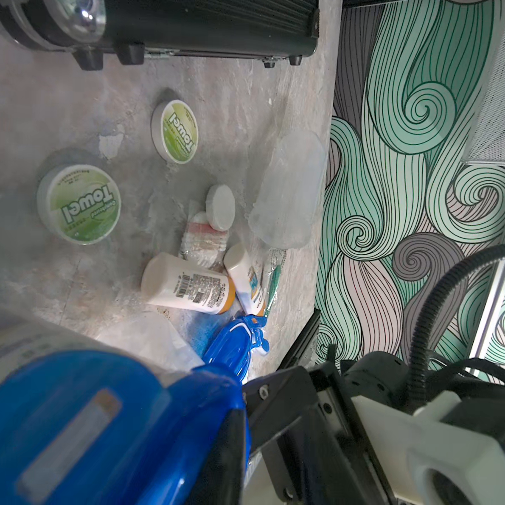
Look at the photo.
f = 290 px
Query: From the jaws, how far left or right is the lid at (221,205) in centimetres? No need to be exact. Write numbers in words.
Result: Left five centimetres
Query: Distance of the white bottle at (178,284) from the gripper fingertips in centimetres? No need to be exact. Write numbers in words.
Result: Sixteen centimetres
Query: How much does the wrist need to advance for the fingertips to be even with the lid at (221,205) in centimetres? No need to be exact. Write numbers in words.
Result: Twenty-two centimetres
